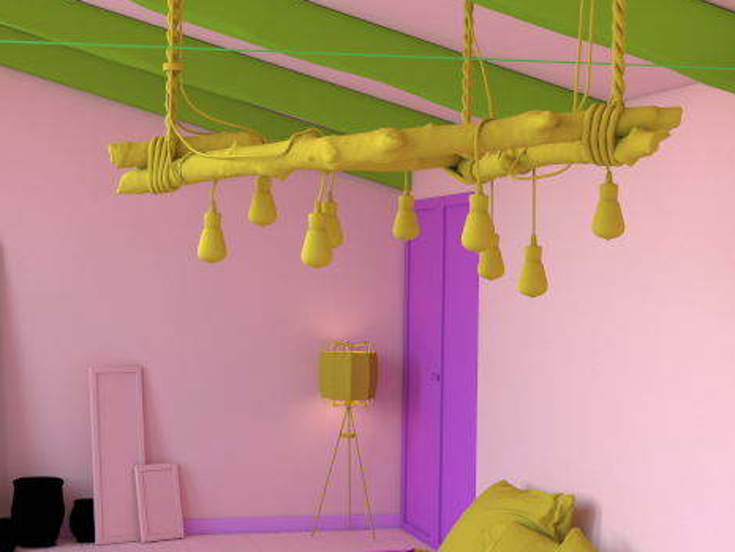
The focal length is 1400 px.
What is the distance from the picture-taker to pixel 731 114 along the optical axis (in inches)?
251

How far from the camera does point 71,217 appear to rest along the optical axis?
1038cm

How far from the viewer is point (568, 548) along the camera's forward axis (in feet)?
23.6

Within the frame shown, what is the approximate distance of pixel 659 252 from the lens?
7.01 meters

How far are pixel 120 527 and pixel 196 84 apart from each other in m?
3.46

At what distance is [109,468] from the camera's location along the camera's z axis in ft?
33.7

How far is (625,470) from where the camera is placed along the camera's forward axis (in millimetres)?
7347

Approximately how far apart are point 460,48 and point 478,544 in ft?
8.95

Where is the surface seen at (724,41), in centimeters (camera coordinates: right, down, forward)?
(139, -91, 548)

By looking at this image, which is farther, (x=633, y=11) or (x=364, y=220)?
(x=364, y=220)

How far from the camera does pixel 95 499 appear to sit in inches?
400

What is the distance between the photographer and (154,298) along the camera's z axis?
34.6 ft

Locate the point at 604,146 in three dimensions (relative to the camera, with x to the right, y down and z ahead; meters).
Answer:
(0.70, -0.39, 4.19)

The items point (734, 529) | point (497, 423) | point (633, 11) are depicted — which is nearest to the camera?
point (633, 11)

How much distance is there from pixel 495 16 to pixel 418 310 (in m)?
4.60

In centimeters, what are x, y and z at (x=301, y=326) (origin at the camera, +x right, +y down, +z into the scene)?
(-52, 39, 1087)

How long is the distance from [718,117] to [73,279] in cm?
551

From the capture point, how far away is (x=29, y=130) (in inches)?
405

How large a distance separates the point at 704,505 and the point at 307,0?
312 cm

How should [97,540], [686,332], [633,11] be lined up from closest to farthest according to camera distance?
[633,11] < [686,332] < [97,540]

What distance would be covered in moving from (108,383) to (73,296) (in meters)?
0.70

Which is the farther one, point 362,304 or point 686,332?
point 362,304

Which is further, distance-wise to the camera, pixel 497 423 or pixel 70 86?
pixel 70 86
